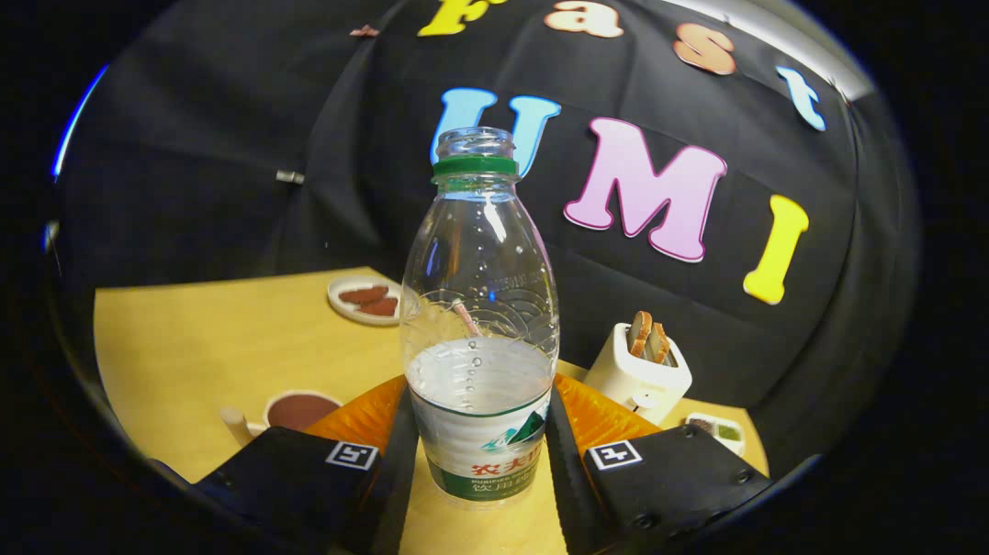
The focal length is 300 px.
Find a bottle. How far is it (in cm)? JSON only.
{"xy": [479, 303], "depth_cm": 9.4}
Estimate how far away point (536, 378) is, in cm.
9.7
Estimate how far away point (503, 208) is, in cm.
10.0
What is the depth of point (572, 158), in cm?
62.7
